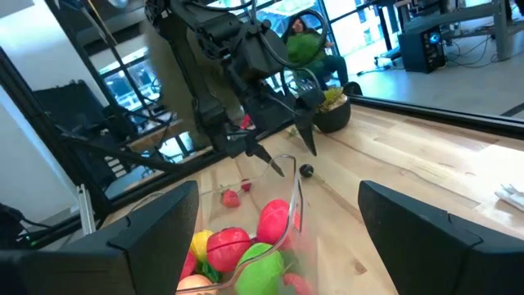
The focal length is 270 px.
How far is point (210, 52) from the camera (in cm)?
41.8
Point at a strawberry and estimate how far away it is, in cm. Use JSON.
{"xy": [230, 196], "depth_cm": 50.7}
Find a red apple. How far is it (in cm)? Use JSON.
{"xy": [230, 242], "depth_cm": 31.1}
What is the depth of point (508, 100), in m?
1.947
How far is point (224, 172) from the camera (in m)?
0.655
